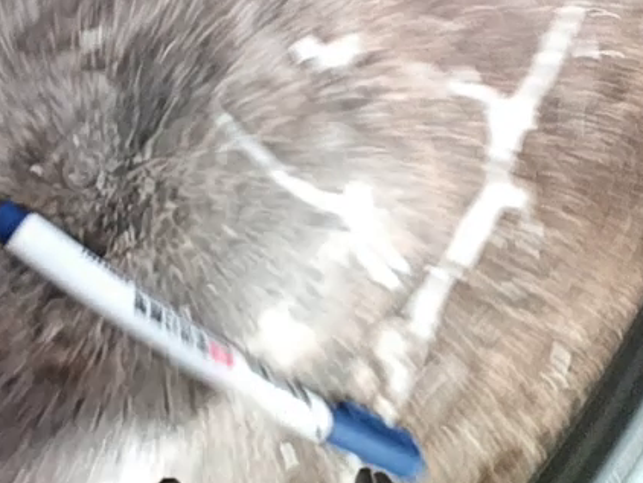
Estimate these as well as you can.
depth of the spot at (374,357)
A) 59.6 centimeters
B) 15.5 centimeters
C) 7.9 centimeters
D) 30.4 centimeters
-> B)
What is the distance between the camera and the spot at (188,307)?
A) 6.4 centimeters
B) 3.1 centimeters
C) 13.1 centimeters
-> C)
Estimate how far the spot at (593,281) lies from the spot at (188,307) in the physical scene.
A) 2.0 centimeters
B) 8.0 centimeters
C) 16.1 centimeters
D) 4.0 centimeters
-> C)
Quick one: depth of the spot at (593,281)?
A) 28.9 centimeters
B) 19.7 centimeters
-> B)
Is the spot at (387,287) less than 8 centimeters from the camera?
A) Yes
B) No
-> B)
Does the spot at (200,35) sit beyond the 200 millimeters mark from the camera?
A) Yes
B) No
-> B)
